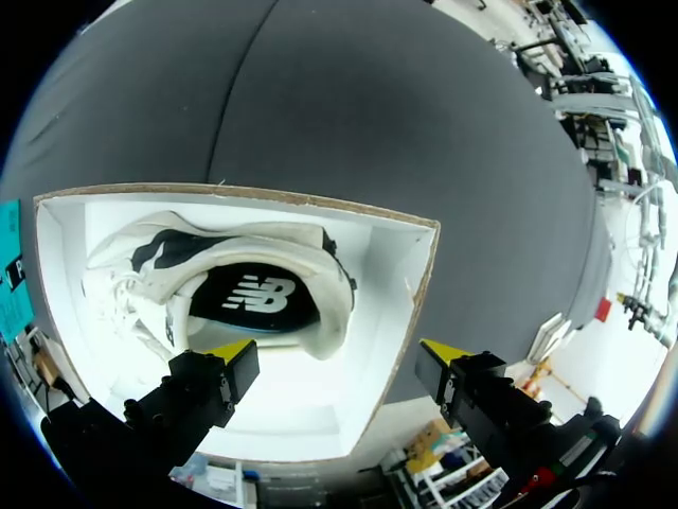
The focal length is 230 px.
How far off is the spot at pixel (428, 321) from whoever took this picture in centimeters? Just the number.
29.2
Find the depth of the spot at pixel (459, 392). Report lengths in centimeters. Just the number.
6.1
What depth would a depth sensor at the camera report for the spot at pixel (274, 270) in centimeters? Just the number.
17.6
